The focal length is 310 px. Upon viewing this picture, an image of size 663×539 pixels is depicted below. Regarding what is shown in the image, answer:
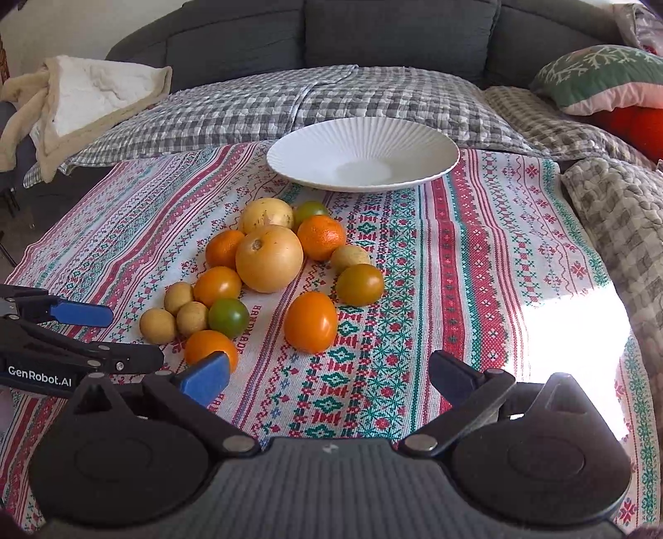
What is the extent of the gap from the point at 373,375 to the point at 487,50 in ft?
3.01

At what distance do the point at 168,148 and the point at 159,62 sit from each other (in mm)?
816

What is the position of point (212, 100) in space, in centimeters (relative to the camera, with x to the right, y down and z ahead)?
(-23.0, -35.5, 50.2)

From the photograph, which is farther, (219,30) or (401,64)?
(219,30)

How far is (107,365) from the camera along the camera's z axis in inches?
4.94

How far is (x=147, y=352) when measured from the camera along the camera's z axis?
0.510 ft

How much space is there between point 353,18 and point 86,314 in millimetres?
955

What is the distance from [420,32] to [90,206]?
0.88 metres

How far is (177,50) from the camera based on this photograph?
826 millimetres

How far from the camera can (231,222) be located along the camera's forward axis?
29.7 cm

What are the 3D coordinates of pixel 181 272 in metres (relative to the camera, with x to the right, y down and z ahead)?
(-0.129, -0.008, 0.248)

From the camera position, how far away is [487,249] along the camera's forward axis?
8.92 inches

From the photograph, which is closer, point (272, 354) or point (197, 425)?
point (197, 425)

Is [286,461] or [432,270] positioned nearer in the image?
[286,461]

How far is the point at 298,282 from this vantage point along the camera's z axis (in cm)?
23.1

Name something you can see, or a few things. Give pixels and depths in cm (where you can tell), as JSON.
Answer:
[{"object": "orange tomato", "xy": [311, 321], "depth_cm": 17.4}, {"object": "big yellow citrus", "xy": [269, 257], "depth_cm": 20.5}, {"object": "beige blanket", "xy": [83, 104]}, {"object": "white ribbed plate", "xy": [363, 154], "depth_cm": 36.3}]

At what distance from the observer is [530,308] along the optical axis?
185 mm

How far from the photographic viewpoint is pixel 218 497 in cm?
4.0
